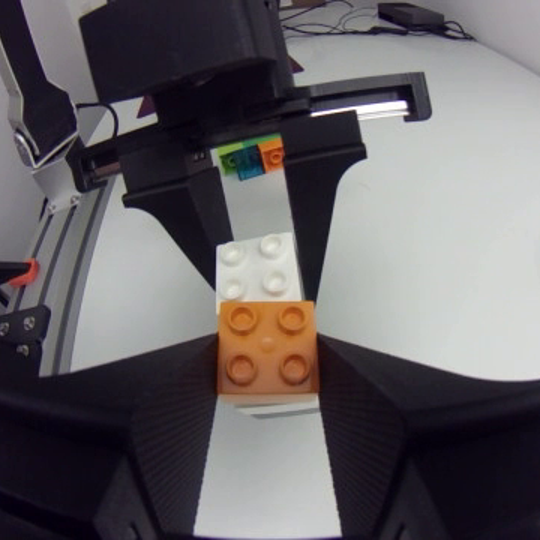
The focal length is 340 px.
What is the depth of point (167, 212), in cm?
13.1
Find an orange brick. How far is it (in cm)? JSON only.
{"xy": [267, 366], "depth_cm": 10.0}
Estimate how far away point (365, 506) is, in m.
0.050
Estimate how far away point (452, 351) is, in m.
0.216
